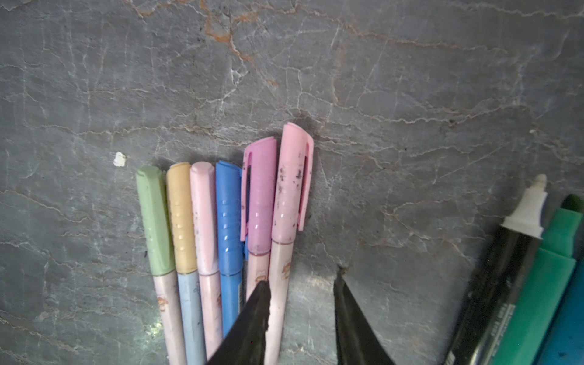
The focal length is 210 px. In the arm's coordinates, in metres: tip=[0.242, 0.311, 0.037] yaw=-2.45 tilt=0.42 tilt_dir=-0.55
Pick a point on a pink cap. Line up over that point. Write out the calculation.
Pink cap: pixel (201, 169)
Going straight down, the gripper lands at: (303, 265)
Gap right in the image ≈ -0.053 m
Gap up in the image ≈ 0.053 m
Image right, in the arm's axes = (cos(yaw), sin(yaw)) = (cos(-2.45), sin(-2.45)) = (-0.770, -0.638)
Image up, in the arm's axes = (-sin(yaw), cos(yaw)) = (0.638, -0.770)
Move = gap right * image right + gap up * image up = -0.053 * (-0.770, -0.638) + 0.053 * (0.638, -0.770) = (0.075, -0.007) m
Target = tip + move = (0.242, 0.311) + (0.075, -0.007) = (0.317, 0.304) m
Length of the move = sqrt(0.075^2 + (-0.007)^2) = 0.075 m
Lined up before moving (within 0.02 m)? 0.075 >= 0.02, so no
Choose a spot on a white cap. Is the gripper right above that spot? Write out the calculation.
White cap: pixel (524, 221)
Going straight down, the gripper lands at: (303, 265)
Gap right in the image ≈ 0.105 m
Gap up in the image ≈ 0.029 m
Image right, in the arm's axes = (cos(yaw), sin(yaw)) = (cos(-2.45), sin(-2.45)) = (-0.770, -0.638)
Image up, in the arm's axes = (-sin(yaw), cos(yaw)) = (0.638, -0.770)
Move = gap right * image right + gap up * image up = 0.105 * (-0.770, -0.638) + 0.029 * (0.638, -0.770) = (-0.062, -0.089) m
Target = tip + move = (0.242, 0.311) + (-0.062, -0.089) = (0.180, 0.222) m
Length of the move = sqrt((-0.062)^2 + (-0.089)^2) = 0.108 m
Lined up (within 0.02 m)? 0.108 >= 0.02, so no
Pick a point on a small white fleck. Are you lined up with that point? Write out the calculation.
Small white fleck: pixel (120, 158)
Going straight down, the gripper lands at: (303, 265)
Gap right in the image ≈ -0.113 m
Gap up in the image ≈ 0.058 m
Image right, in the arm's axes = (cos(yaw), sin(yaw)) = (cos(-2.45), sin(-2.45)) = (-0.770, -0.638)
Image up, in the arm's axes = (-sin(yaw), cos(yaw)) = (0.638, -0.770)
Move = gap right * image right + gap up * image up = -0.113 * (-0.770, -0.638) + 0.058 * (0.638, -0.770) = (0.124, 0.027) m
Target = tip + move = (0.242, 0.311) + (0.124, 0.027) = (0.366, 0.338) m
Length of the move = sqrt(0.124^2 + 0.027^2) = 0.127 m
Lined up (within 0.02 m)? 0.127 >= 0.02, so no
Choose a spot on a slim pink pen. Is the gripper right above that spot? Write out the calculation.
Slim pink pen: pixel (260, 152)
Going straight down, the gripper lands at: (303, 265)
Gap right in the image ≈ -0.020 m
Gap up in the image ≈ 0.061 m
Image right, in the arm's axes = (cos(yaw), sin(yaw)) = (cos(-2.45), sin(-2.45)) = (-0.770, -0.638)
Image up, in the arm's axes = (-sin(yaw), cos(yaw)) = (0.638, -0.770)
Move = gap right * image right + gap up * image up = -0.020 * (-0.770, -0.638) + 0.061 * (0.638, -0.770) = (0.054, -0.034) m
Target = tip + move = (0.242, 0.311) + (0.054, -0.034) = (0.296, 0.277) m
Length of the move = sqrt(0.054^2 + (-0.034)^2) = 0.064 m
Lined up (within 0.02 m)? 0.064 >= 0.02, so no
